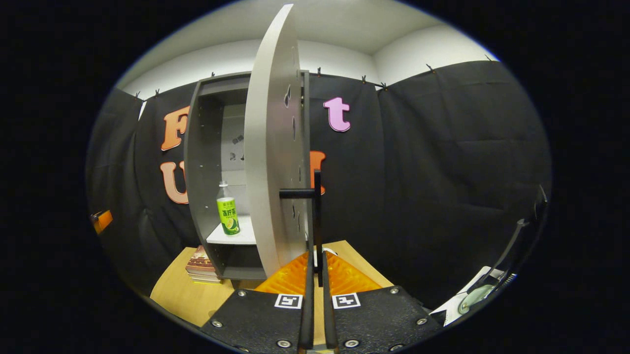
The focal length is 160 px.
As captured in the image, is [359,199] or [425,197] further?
[359,199]

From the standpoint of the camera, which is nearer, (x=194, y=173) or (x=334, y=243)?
(x=194, y=173)

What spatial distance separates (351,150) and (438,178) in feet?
2.185

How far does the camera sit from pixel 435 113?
0.731 m

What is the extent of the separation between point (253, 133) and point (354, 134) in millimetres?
1163

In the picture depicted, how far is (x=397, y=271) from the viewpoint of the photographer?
3.125 ft

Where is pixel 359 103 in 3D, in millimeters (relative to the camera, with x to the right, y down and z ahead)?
(371, -704, 1160)

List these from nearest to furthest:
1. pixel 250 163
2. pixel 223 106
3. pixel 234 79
pixel 250 163
pixel 234 79
pixel 223 106

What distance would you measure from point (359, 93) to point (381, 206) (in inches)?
44.78

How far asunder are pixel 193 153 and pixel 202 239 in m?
0.325

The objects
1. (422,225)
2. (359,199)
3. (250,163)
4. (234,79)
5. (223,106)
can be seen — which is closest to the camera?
(250,163)

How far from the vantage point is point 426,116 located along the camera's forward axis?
0.810 meters

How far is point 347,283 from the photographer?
0.073m

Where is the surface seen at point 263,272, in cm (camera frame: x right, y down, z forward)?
(-22.6, 46.9, 53.9)

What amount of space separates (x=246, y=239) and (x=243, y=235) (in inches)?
1.24

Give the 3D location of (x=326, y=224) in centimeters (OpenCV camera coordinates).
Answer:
(8.8, 40.5, 112.5)

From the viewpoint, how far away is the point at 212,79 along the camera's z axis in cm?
34.1

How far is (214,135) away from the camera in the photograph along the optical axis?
52.5 cm

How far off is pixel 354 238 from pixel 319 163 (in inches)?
30.01

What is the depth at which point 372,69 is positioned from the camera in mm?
1339

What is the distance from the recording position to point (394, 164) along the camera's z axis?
1146 millimetres

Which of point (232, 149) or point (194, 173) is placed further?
point (232, 149)

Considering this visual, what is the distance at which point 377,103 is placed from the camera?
1.208m
